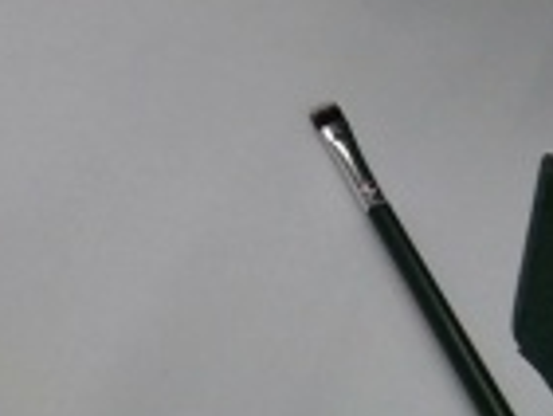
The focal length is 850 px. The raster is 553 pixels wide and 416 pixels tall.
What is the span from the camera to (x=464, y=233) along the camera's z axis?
0.894ft

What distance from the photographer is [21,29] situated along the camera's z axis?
1.126 feet

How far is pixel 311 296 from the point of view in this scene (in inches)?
10.04

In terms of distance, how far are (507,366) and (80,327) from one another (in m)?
0.11

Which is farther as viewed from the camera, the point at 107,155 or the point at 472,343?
the point at 107,155

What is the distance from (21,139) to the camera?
297 millimetres

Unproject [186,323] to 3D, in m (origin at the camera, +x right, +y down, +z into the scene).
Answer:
(-0.027, 0.033, 0.246)

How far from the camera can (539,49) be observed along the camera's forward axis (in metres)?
0.33

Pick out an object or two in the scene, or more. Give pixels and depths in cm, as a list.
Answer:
- brush [441,315]: 24.5 cm

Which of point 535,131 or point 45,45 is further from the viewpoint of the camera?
point 45,45

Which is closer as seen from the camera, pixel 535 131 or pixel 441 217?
pixel 441 217

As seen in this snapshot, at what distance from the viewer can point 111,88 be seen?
1.040 ft

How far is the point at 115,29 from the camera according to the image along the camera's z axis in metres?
0.34

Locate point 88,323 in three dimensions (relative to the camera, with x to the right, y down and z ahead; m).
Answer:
(-0.055, 0.034, 0.244)

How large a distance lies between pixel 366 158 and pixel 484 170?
35mm

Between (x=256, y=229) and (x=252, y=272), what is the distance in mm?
17

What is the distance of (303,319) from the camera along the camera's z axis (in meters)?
0.25

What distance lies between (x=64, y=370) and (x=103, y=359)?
11 millimetres
